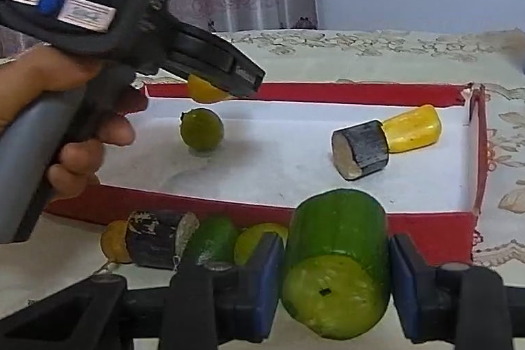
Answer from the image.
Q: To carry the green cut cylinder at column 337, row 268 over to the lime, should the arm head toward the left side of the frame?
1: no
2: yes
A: 2: yes
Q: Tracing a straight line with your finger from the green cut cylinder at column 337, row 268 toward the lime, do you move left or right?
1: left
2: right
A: 1: left
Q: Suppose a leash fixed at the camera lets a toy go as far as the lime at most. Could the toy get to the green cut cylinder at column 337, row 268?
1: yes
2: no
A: 1: yes
